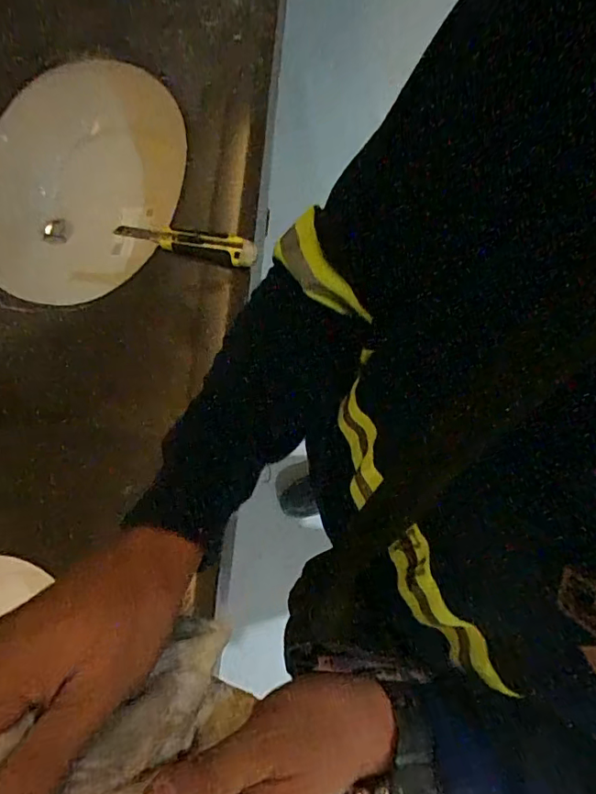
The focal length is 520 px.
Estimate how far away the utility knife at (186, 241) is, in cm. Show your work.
Opposite edges: (119, 226), (256, 261)
True size parallel to the image plane ≈ 20.1 cm
Apparent size = √((256 - 119)² + (261 - 226)²) = 141 px
Distance = focal length × true size / apparent size = 520 × 20.1 / 141 = 74.1 cm
